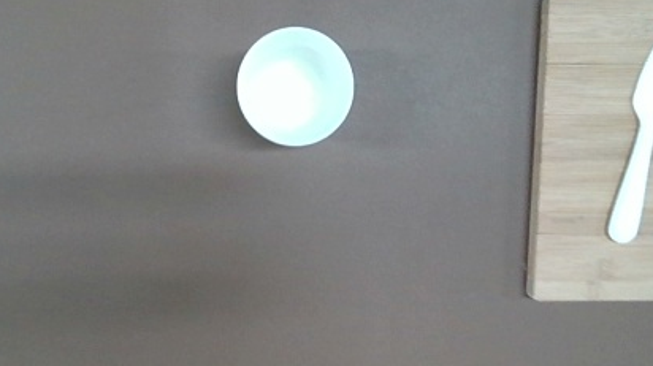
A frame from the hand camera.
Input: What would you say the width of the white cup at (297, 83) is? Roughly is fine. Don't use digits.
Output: eight centimetres
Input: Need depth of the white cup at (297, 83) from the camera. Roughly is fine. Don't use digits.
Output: forty-seven centimetres
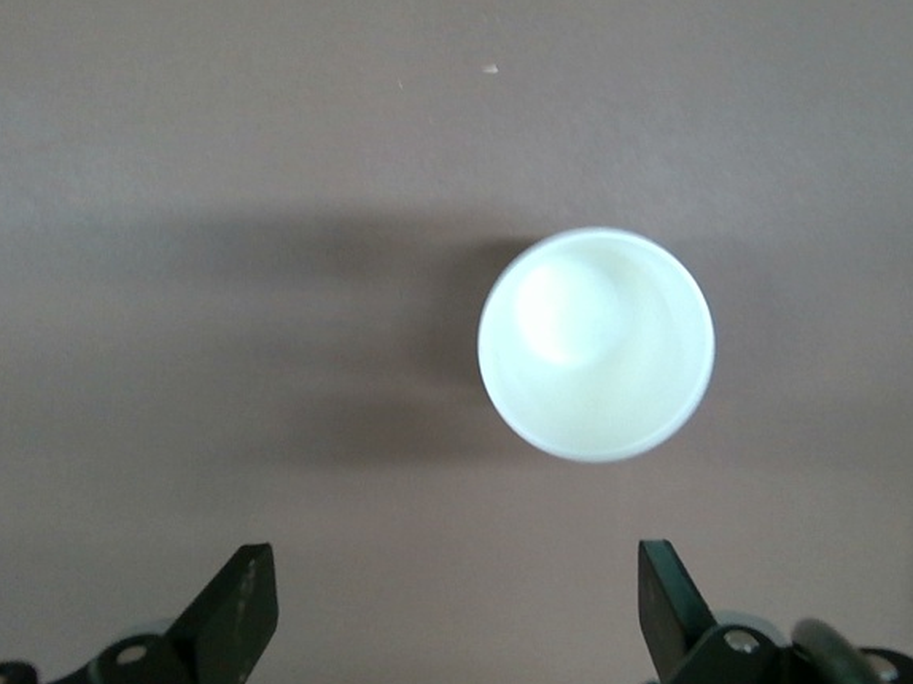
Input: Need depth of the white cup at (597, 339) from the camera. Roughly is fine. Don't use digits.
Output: twenty-seven centimetres
